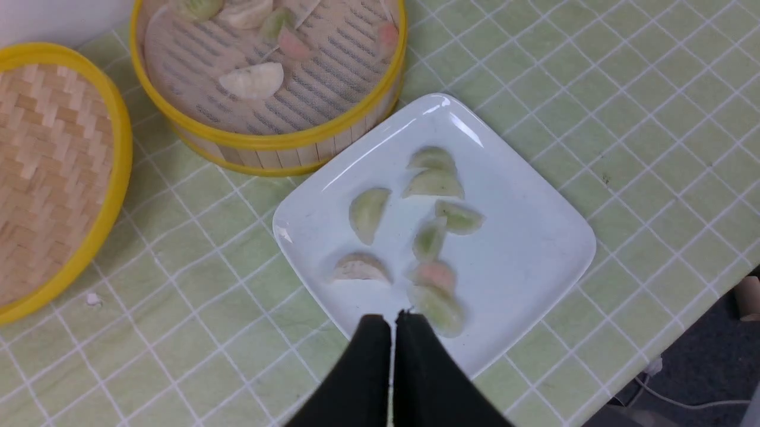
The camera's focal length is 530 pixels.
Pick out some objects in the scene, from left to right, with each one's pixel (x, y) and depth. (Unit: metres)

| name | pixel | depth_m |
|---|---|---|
| woven bamboo steamer lid | [66, 146] | 0.481 |
| white dumpling | [261, 81] | 0.503 |
| green dumpling | [269, 30] | 0.526 |
| pink dumpling | [290, 44] | 0.517 |
| bamboo steamer basket | [326, 102] | 0.515 |
| white dumpling | [354, 265] | 0.477 |
| white dumpling | [366, 212] | 0.491 |
| pink dumpling | [387, 34] | 0.526 |
| white dumpling | [427, 157] | 0.513 |
| white dumpling | [428, 242] | 0.497 |
| white dumpling | [429, 182] | 0.500 |
| white dumpling | [437, 274] | 0.483 |
| white dumpling | [442, 311] | 0.459 |
| white dumpling | [461, 220] | 0.507 |
| white square plate | [531, 247] | 0.502 |

